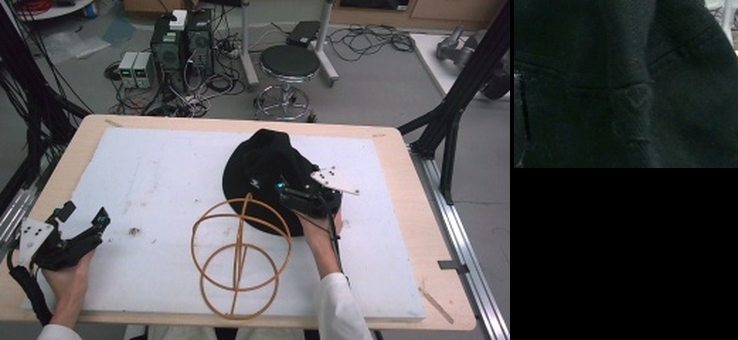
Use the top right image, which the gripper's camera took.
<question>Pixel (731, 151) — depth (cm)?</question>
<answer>Pixel (731, 151) sits about 13.8 centimeters away.</answer>
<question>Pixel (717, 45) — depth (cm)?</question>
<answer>Pixel (717, 45) sits about 13.4 centimeters away.</answer>
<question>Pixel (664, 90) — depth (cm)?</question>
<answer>Pixel (664, 90) sits about 12.6 centimeters away.</answer>
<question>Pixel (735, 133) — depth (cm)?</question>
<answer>Pixel (735, 133) sits about 13.9 centimeters away.</answer>
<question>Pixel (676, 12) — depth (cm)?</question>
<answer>Pixel (676, 12) sits about 12.4 centimeters away.</answer>
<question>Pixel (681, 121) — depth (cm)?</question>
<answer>Pixel (681, 121) sits about 12.7 centimeters away.</answer>
